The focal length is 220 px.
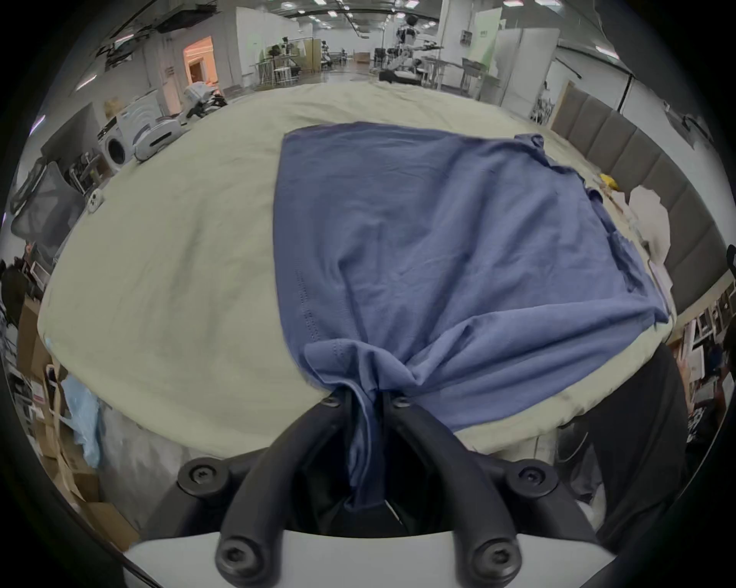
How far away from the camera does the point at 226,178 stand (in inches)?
8.11

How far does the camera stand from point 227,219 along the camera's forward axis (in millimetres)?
176

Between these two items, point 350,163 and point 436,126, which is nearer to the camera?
point 350,163

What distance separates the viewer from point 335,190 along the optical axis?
0.640 ft

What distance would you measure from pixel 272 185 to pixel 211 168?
0.141 metres

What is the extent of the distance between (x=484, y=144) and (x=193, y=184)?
429mm

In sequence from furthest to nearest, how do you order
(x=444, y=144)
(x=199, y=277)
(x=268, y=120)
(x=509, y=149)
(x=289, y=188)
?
1. (x=268, y=120)
2. (x=509, y=149)
3. (x=444, y=144)
4. (x=289, y=188)
5. (x=199, y=277)

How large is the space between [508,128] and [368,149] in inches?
21.79

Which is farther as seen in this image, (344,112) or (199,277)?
(344,112)

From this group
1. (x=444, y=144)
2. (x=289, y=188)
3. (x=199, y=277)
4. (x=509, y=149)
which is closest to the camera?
(x=199, y=277)

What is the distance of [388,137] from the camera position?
252 millimetres

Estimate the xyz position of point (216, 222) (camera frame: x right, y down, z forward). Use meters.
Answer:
(-0.150, -0.071, 0.173)

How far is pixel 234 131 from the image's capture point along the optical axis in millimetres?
304

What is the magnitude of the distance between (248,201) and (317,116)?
0.282 m

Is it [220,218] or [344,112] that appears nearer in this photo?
[220,218]

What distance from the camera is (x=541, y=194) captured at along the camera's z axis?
0.222m

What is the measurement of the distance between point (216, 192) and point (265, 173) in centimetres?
6.2

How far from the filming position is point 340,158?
0.228 m

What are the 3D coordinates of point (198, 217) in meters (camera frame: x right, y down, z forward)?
(-0.179, -0.082, 0.174)

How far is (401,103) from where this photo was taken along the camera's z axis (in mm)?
406

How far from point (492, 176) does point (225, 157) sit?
380mm

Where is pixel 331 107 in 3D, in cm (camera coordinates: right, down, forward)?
(-8.0, -40.8, 35.4)

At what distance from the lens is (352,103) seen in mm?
382
